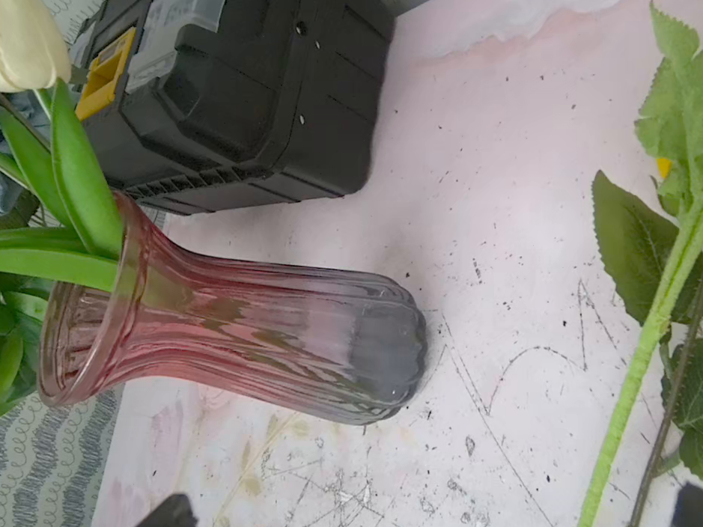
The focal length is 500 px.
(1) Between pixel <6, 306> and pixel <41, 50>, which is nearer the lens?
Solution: Pixel <41, 50>.
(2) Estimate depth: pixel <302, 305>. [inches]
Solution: Approx. 12.4 inches.
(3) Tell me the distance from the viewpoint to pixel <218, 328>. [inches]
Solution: Approx. 11.2 inches.
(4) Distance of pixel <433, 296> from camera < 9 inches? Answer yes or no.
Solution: No.
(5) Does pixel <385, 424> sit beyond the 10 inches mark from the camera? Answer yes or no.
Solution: Yes.
